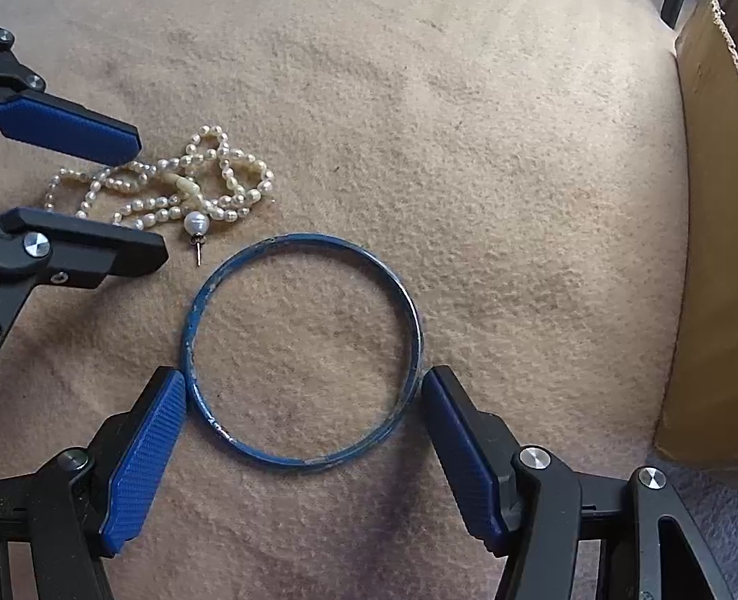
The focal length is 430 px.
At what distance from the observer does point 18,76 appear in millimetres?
90

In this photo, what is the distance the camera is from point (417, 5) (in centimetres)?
17.7

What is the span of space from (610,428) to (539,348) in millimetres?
39

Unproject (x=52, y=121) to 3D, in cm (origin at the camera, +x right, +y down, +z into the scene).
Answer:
(-9.9, -5.6, 10.1)

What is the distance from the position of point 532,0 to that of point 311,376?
23.1 cm

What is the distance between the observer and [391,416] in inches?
4.75

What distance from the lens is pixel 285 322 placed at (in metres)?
0.126

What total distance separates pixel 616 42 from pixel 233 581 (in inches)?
11.98

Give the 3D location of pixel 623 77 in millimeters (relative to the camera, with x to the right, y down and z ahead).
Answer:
(139, -110, 176)

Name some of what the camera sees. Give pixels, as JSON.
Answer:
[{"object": "blue bangle", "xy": [302, 349]}]

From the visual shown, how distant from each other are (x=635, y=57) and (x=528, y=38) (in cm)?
7.6

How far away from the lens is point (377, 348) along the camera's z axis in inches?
4.99

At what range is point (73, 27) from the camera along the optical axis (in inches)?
6.40

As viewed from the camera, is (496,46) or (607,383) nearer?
(607,383)

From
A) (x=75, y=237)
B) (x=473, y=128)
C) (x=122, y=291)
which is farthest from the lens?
(x=473, y=128)

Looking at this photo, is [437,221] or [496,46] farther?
[496,46]

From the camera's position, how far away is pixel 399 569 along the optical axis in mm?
108

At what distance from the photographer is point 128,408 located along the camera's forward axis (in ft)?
0.375
